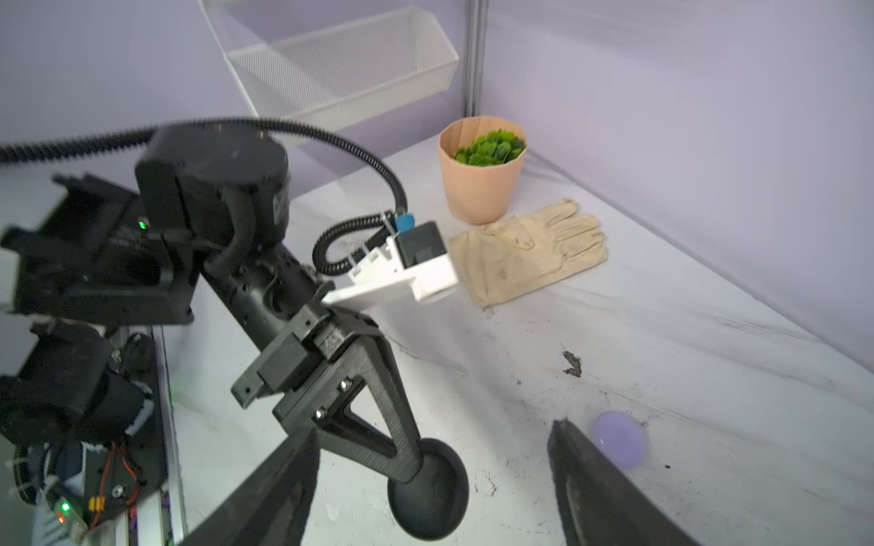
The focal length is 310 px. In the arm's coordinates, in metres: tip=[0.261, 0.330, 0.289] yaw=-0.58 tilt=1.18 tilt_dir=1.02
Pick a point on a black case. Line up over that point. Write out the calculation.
Black case: pixel (428, 492)
Spot straight below the gripper: (438, 488)
Error right in the picture ≈ -0.006 m
Error up in the picture ≈ -0.002 m
Picture right, in the arm's axes = (cos(yaw), sin(yaw)) = (cos(-0.58), sin(-0.58)) = (0.836, -0.548)
Picture up, in the arm's axes = (-sin(yaw), cos(yaw)) = (0.548, 0.836)
Move = error right × picture right + error up × picture up = -0.006 × (0.836, -0.548) + (-0.002) × (0.548, 0.836) = (-0.006, 0.002) m
Target = tip + move = (0.261, 0.330) + (-0.006, 0.002) = (0.255, 0.332) m
Distance to move = √((-0.006)² + 0.002²) = 0.006 m
Lined up before moving (within 0.02 m)? 0.006 < 0.02, so yes
